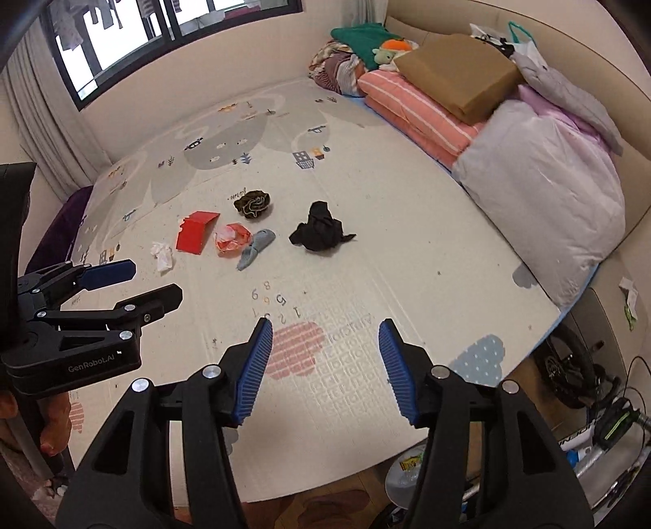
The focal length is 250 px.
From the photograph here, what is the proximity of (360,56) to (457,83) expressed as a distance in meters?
0.65

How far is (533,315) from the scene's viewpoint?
1.435ft

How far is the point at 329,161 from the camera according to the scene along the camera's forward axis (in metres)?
0.75

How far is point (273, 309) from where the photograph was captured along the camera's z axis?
0.52 meters

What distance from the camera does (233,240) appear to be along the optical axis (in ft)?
1.91

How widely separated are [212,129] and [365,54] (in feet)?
2.73

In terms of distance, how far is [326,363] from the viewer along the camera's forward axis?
0.45m

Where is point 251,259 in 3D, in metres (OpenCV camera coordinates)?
(-0.176, -0.006, 0.583)

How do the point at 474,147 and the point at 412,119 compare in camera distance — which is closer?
the point at 474,147

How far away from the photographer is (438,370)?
0.259ft

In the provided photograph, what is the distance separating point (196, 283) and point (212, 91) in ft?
4.28

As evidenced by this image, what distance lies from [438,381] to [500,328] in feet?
1.69

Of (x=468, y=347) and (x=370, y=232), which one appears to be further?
(x=370, y=232)

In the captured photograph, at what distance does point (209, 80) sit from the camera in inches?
43.19

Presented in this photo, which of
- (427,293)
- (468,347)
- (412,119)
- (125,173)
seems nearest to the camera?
(468,347)

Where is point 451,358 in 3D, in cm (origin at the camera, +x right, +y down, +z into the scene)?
(25.2, 19.3, 42.7)

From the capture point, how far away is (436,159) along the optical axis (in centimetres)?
72.2

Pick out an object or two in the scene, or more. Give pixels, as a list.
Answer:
- bin [407,472]
